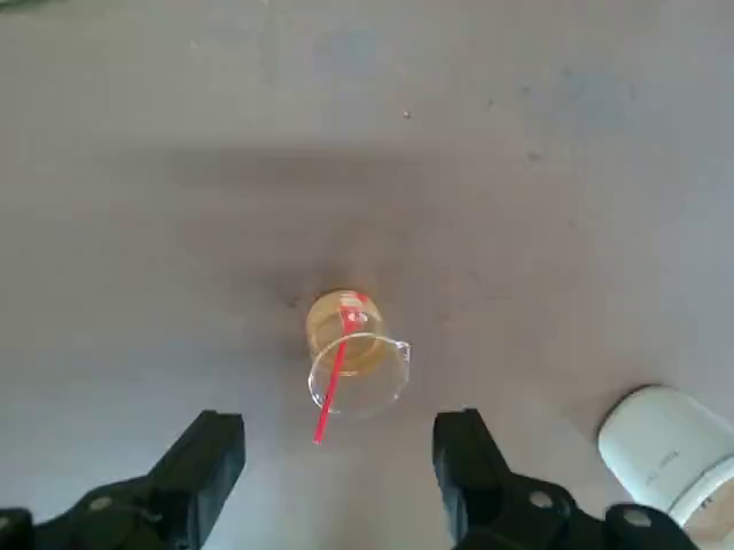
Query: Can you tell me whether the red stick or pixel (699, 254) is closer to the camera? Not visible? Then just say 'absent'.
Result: The red stick.
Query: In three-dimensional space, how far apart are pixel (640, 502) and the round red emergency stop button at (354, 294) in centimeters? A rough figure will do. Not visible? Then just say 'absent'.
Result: absent
